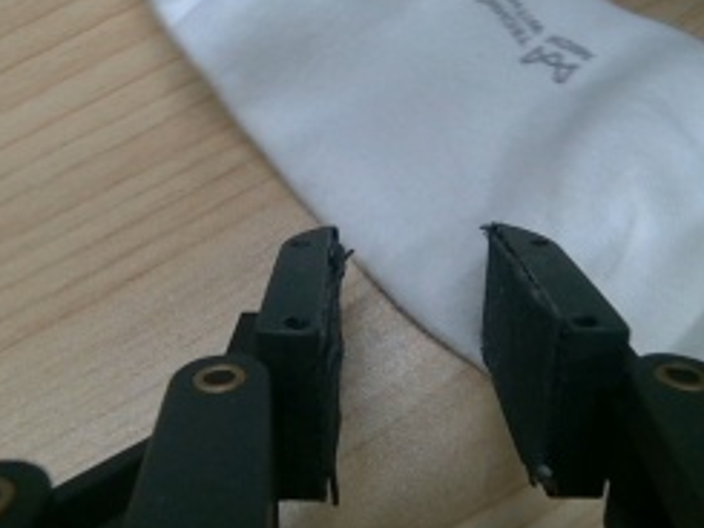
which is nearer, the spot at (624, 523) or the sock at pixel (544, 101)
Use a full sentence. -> The spot at (624, 523) and the sock at pixel (544, 101) differ in depth, and the closer of them is the spot at (624, 523).
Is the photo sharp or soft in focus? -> The photo is rather soft and slightly blurry.
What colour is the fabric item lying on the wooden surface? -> White, with a dark printed mark
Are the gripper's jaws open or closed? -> Open
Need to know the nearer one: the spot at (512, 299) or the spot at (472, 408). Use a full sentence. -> Looking at the spot at (512, 299) and the spot at (472, 408), the camera sits closer to the spot at (512, 299).
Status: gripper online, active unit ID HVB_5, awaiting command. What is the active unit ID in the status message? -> HVB_5
